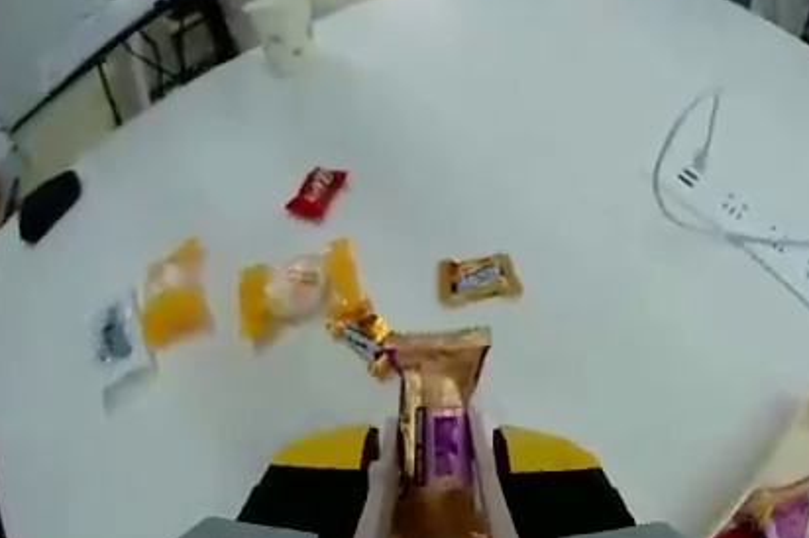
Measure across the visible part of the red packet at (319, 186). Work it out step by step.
Physical size ~ 3.8 cm
Edge pixels: (301, 217), (330, 170)
Size in pixels = sqrt((330 - 301)**2 + (217 - 170)**2) = 55 px
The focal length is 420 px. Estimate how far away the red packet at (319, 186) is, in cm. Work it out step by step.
Distance = focal length * physical size / size in pixels = 420 * 3.8 / 55 = 29.0 cm
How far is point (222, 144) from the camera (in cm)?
33.8
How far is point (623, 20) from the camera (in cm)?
45.4
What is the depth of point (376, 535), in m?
0.063
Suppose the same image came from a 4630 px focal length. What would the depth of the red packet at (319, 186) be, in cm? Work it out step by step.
Distance = focal length * physical size / size in pixels = 4630 * 3.8 / 55 = 319.9 cm
